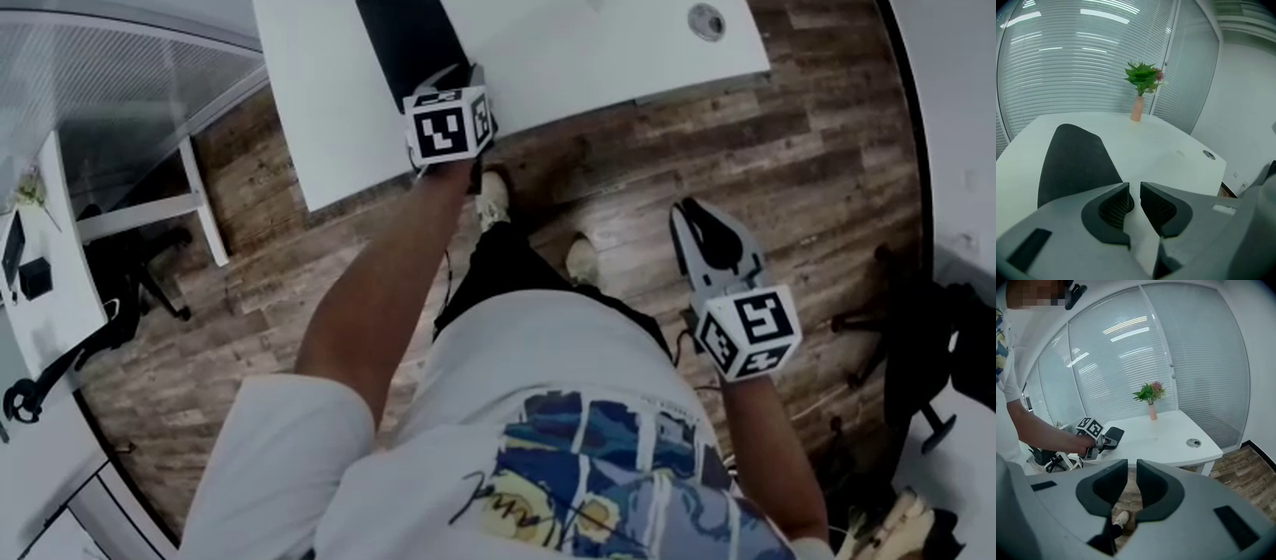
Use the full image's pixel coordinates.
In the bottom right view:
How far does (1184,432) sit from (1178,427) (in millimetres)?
69

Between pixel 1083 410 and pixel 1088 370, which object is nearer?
pixel 1088 370

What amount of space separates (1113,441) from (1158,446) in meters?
0.216

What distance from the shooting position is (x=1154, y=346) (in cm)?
62.1

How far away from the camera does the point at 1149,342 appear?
612 millimetres

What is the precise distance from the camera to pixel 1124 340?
0.637m

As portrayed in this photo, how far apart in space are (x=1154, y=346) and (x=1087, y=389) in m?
0.901

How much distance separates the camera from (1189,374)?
64.7cm

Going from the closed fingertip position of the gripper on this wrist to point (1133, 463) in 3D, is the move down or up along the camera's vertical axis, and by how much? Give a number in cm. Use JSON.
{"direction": "down", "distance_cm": 12.5}

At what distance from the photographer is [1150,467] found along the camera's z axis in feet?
0.269

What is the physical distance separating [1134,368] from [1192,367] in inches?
22.33

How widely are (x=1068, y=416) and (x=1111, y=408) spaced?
0.859 m

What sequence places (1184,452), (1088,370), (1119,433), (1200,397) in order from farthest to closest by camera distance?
(1088,370) > (1200,397) > (1119,433) > (1184,452)

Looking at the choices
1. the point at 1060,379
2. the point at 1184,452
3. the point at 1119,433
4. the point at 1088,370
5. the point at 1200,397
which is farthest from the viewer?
the point at 1060,379

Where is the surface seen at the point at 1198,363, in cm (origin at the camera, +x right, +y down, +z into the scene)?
(60.2, -53.4, 59.1)

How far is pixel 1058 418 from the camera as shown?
4.054ft

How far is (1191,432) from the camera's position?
39.4 centimetres

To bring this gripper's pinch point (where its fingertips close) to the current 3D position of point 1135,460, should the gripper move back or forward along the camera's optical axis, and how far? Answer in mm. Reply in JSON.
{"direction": "forward", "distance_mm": 219}

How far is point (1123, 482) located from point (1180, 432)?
0.424 metres

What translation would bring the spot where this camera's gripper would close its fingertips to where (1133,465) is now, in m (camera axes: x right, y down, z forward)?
(-0.002, 0.135, 0.203)

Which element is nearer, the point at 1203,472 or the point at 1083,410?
the point at 1203,472

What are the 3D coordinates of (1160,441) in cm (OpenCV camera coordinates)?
(12.4, 10.8, 40.7)

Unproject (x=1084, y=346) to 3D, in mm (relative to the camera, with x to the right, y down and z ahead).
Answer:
(-630, -904, 707)

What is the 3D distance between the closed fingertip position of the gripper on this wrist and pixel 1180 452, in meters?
0.282

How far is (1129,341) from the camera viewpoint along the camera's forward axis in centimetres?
63.7

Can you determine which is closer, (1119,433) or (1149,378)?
(1119,433)

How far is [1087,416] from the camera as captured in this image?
1055 millimetres
